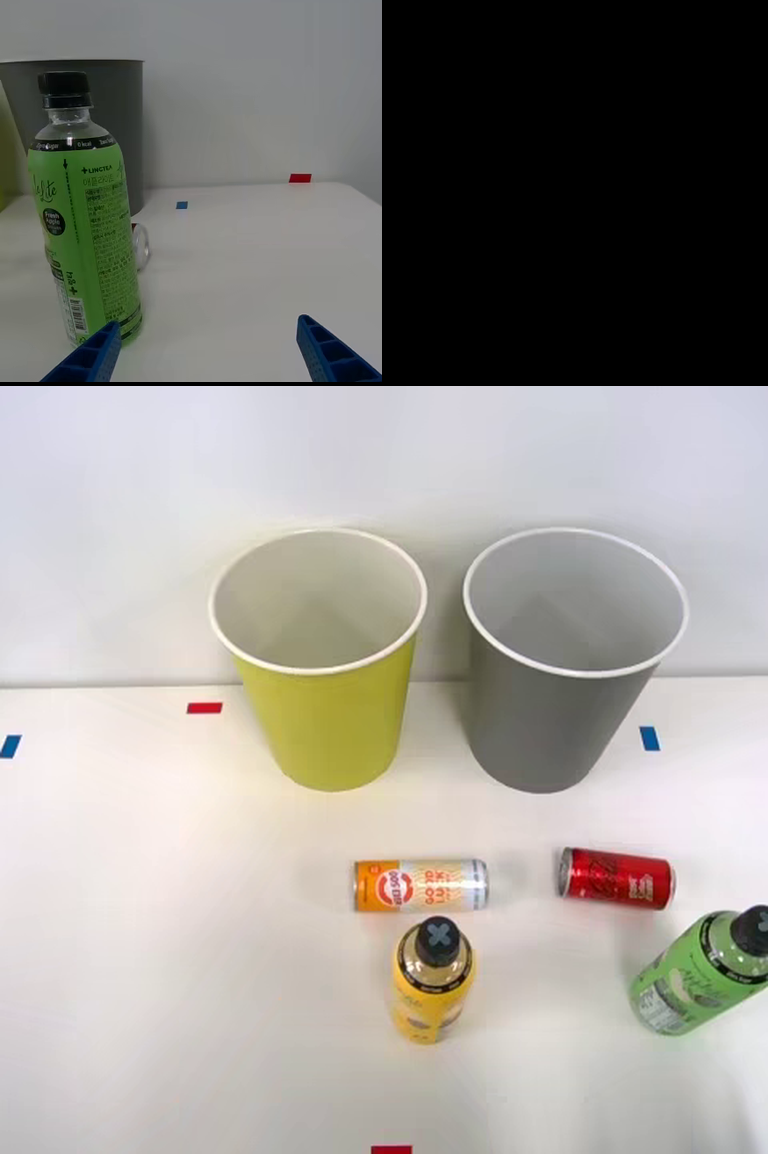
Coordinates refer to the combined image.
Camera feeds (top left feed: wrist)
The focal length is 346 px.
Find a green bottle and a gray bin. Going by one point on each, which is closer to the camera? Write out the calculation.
Green bottle: pixel (84, 236), depth ≈ 23.1 cm
Gray bin: pixel (114, 121), depth ≈ 47.0 cm
Depths: 23.1 < 47.0
Answer: green bottle
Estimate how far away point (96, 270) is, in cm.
24.3
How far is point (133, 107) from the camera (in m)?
0.491
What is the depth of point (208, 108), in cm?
62.9
